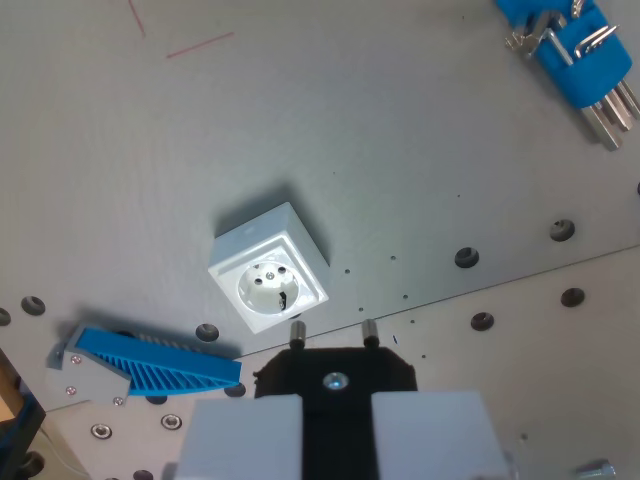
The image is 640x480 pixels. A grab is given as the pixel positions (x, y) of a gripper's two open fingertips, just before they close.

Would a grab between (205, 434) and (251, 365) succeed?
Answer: No

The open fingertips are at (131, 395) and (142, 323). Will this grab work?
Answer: Yes

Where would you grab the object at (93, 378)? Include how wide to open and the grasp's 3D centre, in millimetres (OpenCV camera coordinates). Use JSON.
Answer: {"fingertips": [[133, 398], [155, 323]], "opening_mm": 81, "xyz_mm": [-148, 94, 483]}

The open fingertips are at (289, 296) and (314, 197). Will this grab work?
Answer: No

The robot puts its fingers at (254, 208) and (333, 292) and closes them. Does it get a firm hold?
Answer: Yes

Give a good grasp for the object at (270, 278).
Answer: [[248, 216], [331, 289]]

